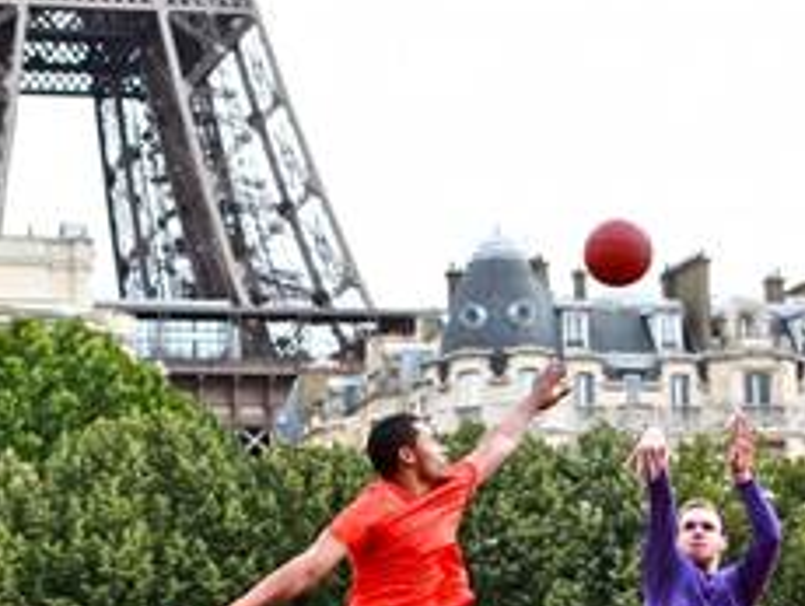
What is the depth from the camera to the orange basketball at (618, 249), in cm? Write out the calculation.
Opposite edges: (582, 253), (653, 253)
Real size parallel to the image plane ≈ 26.3 cm
Size in pixels = 653 - 582 = 71 px
Focal length ≈ 2960 px
Distance = focal length · real size / size in pixels = 2960 · 26.3 / 71 = 1096.5 cm
